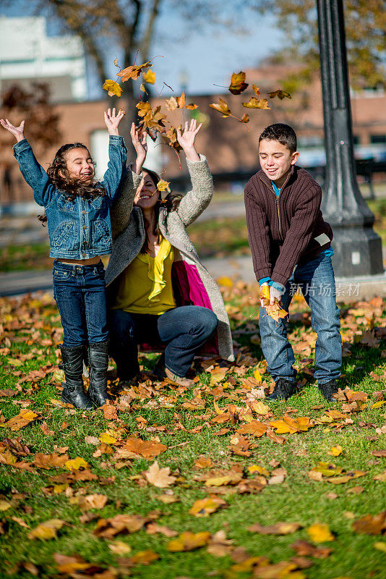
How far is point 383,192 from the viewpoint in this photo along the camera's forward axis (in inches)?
894

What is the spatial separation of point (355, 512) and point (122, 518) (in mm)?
1011

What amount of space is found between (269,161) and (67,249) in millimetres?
1382

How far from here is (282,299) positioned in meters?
4.09

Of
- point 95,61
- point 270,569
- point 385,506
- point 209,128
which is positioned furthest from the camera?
point 209,128

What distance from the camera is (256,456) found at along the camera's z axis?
10.8ft

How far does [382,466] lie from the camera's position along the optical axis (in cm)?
306

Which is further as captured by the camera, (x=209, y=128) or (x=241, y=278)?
(x=209, y=128)

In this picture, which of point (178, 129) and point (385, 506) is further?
point (178, 129)

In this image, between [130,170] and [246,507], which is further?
[130,170]

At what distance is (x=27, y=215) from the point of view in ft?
93.7

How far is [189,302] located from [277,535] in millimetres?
2267

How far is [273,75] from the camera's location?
128 ft

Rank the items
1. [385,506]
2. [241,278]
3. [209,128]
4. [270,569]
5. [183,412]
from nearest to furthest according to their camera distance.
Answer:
[270,569] → [385,506] → [183,412] → [241,278] → [209,128]

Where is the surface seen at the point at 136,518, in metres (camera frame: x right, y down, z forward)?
(-0.24, 1.00, 2.68)

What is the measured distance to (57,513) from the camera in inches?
111

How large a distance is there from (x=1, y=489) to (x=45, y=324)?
3660mm

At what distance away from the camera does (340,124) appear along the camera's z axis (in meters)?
6.83

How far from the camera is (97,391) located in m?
4.19

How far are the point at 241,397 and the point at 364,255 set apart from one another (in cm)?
316

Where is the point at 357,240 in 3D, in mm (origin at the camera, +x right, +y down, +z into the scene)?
(1799, -534, 6711)

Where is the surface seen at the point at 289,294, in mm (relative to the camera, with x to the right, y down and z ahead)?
(643, 31, 4086)

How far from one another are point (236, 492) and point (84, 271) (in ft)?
5.84
